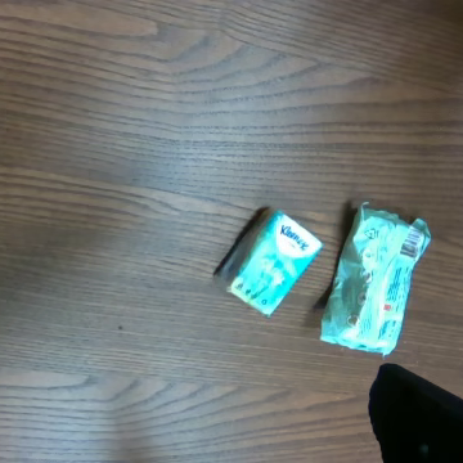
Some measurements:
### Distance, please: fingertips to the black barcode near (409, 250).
32.4 cm

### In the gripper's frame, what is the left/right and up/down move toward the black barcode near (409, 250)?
right: 19.9 cm, then down: 9.5 cm

